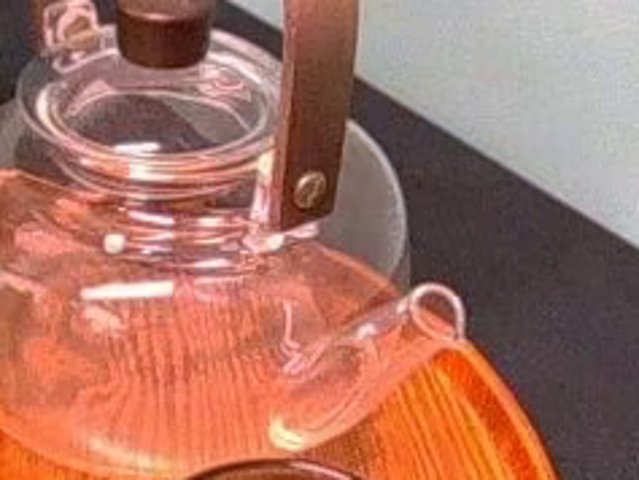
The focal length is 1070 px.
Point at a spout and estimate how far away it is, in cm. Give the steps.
Position in the image: (343, 376)
Edge pixels: (337, 329), (384, 395)
Size in pixels = √((384 - 337)² + (395 - 329)²) = 81 px
Real size ≈ 2.0 cm
Depth = focal length × real size / size in pixels = 1070 × 2.0 / 81 = 26.4 cm
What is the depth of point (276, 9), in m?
0.571
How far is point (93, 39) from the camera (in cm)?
29.4
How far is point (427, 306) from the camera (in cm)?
23.9
